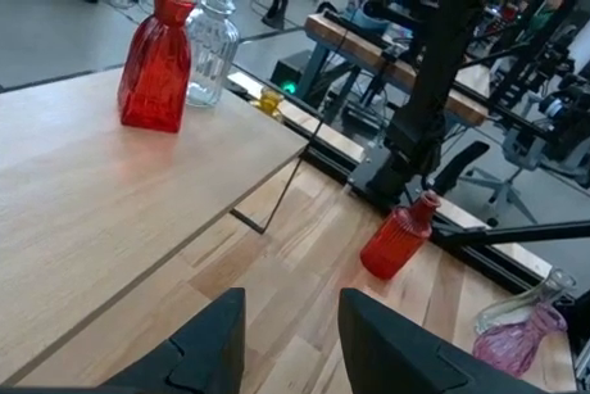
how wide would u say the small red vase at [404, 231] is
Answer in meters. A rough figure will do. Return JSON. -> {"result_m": 0.06}
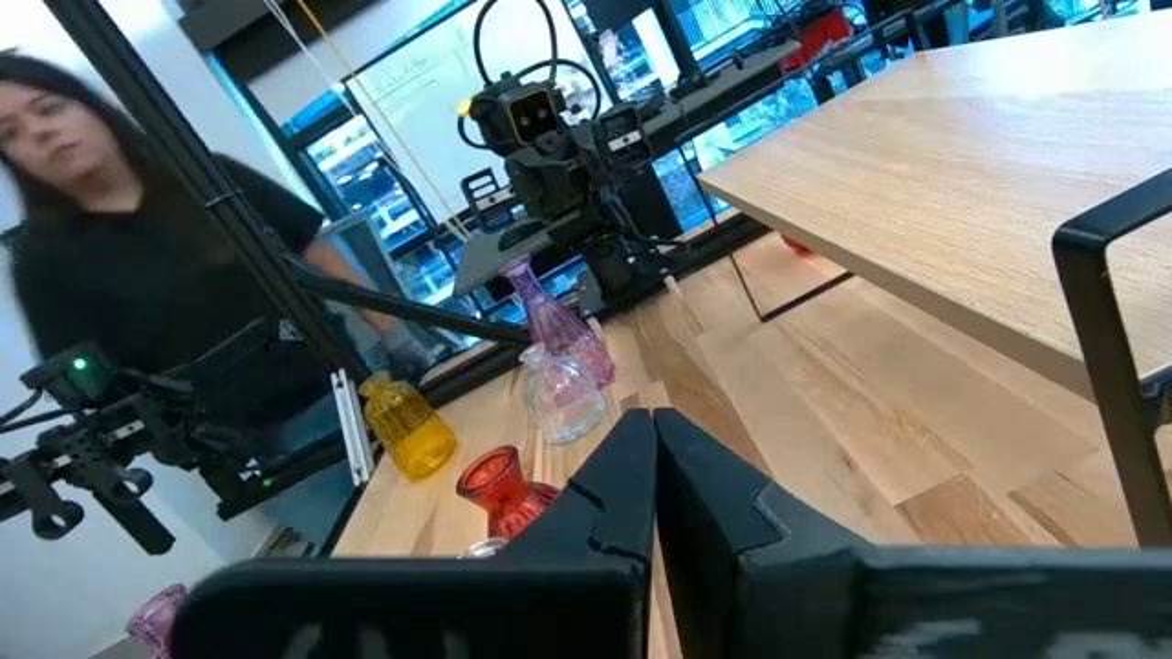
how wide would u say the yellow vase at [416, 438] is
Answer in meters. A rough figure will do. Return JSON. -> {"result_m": 0.06}
